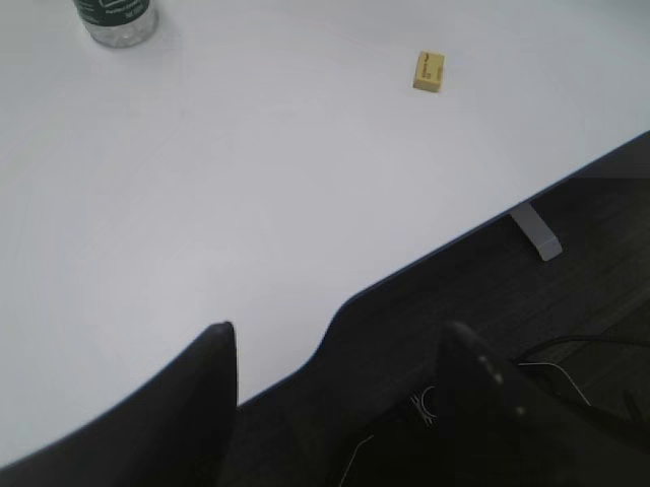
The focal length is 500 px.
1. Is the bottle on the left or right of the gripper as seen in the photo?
left
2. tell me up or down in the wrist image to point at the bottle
up
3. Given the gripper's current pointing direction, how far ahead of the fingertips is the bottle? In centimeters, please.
32
